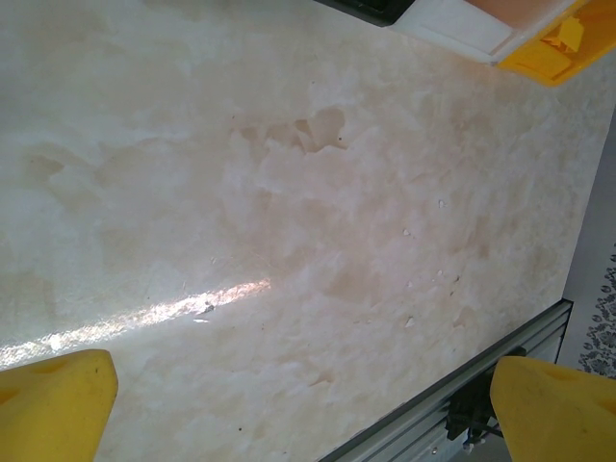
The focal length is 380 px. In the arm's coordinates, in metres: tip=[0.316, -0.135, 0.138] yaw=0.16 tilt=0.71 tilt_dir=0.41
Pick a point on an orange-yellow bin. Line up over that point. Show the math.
Orange-yellow bin: pixel (553, 48)
Where the gripper would land: (142, 246)
Offset right in the picture ≈ 0.312 m
Offset up in the picture ≈ 0.116 m
Picture right, in the arm's axes = (cos(yaw), sin(yaw)) = (cos(0.16), sin(0.16)) = (0.987, 0.159)
Picture up, in the arm's axes = (-sin(yaw), cos(yaw)) = (-0.159, 0.987)
Move = offset right × picture right + offset up × picture up = 0.312 × (0.987, 0.159) + 0.116 × (-0.159, 0.987) = (0.289, 0.164) m
Target = tip + move = (0.316, -0.135) + (0.289, 0.164) = (0.605, 0.029) m
Distance to move = √(0.289² + 0.164²) = 0.332 m
Lined up before the move (within 0.02 m)? 0.332 ≥ 0.02, so no
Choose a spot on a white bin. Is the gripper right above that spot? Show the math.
White bin: pixel (452, 23)
Where the gripper would land: (142, 246)
Offset right in the picture ≈ 0.178 m
Offset up in the picture ≈ 0.116 m
Picture right, in the arm's axes = (cos(yaw), sin(yaw)) = (cos(0.16), sin(0.16)) = (0.987, 0.159)
Picture up, in the arm's axes = (-sin(yaw), cos(yaw)) = (-0.159, 0.987)
Move = offset right × picture right + offset up × picture up = 0.178 × (0.987, 0.159) + 0.116 × (-0.159, 0.987) = (0.157, 0.143) m
Target = tip + move = (0.316, -0.135) + (0.157, 0.143) = (0.473, 0.008) m
Distance to move = √(0.157² + 0.143²) = 0.212 m
Lined up (within 0.02 m)? 0.212 ≥ 0.02, so no
